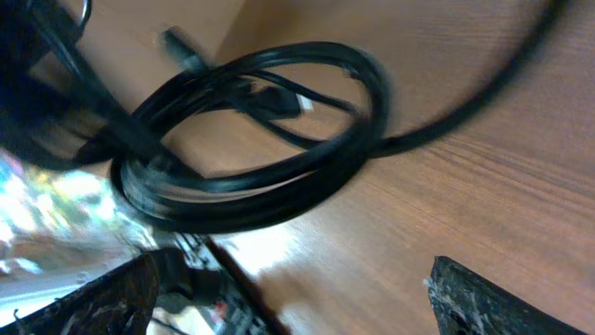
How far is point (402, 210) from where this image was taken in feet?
1.298

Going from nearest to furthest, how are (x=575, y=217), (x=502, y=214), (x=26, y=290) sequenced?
(x=575, y=217), (x=502, y=214), (x=26, y=290)

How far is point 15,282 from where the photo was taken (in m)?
0.371

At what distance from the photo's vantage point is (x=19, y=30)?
0.429 feet

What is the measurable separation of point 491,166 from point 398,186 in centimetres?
11.1

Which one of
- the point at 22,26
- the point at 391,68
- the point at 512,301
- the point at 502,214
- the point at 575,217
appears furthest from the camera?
the point at 391,68

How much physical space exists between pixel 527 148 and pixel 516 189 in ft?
0.158

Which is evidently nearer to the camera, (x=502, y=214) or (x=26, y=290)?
(x=502, y=214)

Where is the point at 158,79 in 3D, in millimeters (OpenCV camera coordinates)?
(-391, -248, 860)

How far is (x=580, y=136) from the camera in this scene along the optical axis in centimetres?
30.5

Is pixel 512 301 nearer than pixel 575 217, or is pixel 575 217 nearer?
pixel 512 301

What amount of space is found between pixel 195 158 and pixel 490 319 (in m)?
0.790

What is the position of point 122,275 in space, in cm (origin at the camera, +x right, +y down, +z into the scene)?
(-4.5, 2.9, 7.8)

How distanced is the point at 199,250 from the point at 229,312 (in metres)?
0.151

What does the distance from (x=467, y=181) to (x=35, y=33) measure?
400 millimetres

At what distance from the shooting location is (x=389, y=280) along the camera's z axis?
14.78 inches

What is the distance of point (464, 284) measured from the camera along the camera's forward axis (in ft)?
0.247

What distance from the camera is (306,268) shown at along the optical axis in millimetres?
459

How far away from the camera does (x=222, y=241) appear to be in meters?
0.608

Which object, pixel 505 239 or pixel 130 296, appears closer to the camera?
pixel 130 296

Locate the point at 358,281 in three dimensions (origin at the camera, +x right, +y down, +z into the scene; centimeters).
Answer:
(8.4, 15.3, 40.1)

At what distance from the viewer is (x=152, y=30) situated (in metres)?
0.810

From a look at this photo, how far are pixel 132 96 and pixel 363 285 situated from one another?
783 mm
